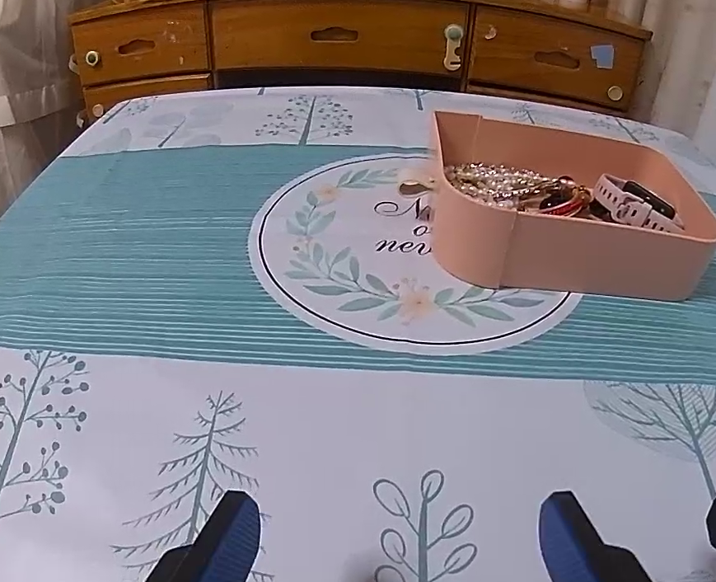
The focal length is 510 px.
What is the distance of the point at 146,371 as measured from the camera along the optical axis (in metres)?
0.22

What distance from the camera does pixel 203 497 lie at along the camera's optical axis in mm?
174

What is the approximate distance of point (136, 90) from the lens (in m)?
0.97

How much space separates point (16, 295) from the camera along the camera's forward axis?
0.873ft

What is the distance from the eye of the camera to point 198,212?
1.061 feet

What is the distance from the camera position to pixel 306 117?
443 mm

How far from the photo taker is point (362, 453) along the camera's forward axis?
0.620 ft

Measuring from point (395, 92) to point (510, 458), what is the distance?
0.42m

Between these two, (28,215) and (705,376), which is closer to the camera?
(705,376)

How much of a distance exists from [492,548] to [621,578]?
98mm

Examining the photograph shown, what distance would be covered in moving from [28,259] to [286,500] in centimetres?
25.4

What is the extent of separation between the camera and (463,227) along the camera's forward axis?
0.821ft

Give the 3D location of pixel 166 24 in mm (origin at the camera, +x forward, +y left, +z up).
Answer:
(871, 389, 545)

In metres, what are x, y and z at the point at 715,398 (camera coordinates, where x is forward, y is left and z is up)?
(0.205, -0.180, -0.049)

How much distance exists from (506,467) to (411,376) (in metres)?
0.06

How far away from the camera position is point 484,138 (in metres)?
0.34

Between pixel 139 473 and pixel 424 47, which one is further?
pixel 424 47

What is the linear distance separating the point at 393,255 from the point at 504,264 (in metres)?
0.06

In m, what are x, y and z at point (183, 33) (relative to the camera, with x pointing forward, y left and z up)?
(0.885, 0.355, 0.524)

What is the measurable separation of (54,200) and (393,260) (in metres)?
0.28

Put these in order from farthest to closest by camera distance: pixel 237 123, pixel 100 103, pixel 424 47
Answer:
pixel 100 103 → pixel 424 47 → pixel 237 123

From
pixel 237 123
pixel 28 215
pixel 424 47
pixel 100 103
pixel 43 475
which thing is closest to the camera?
pixel 43 475

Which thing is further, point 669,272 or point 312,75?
point 312,75
